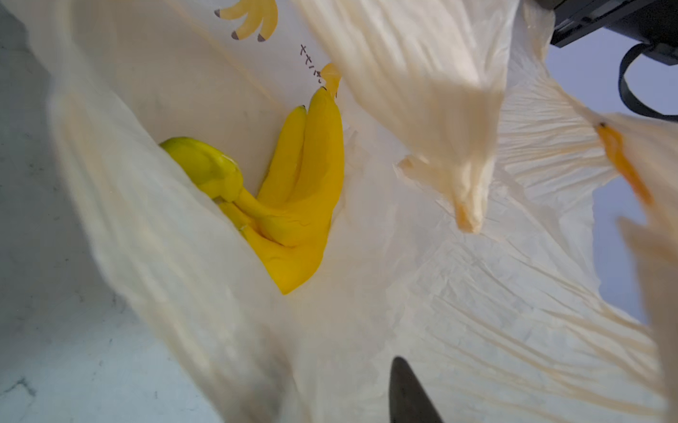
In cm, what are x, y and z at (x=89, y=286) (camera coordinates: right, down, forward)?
(-14.0, 3.9, 18.4)

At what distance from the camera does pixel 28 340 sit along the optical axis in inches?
6.29

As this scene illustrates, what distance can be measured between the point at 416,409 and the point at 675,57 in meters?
0.211

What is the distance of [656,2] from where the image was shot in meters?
0.143

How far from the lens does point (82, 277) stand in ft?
0.598

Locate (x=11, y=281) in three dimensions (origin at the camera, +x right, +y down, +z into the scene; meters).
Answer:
(-0.162, 0.032, 0.161)

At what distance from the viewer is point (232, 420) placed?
0.075 meters

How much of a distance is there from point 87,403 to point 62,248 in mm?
77

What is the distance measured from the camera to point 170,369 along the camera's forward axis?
0.202m

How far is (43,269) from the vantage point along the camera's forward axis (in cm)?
17.1

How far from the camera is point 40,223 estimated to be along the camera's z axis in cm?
17.6

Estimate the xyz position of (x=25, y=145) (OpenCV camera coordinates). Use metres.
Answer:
(-0.178, -0.036, 0.180)

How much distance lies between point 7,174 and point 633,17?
0.329 metres

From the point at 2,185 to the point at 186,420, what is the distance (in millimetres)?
159

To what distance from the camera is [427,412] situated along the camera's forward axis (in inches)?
2.91

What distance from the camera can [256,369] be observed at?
92 mm
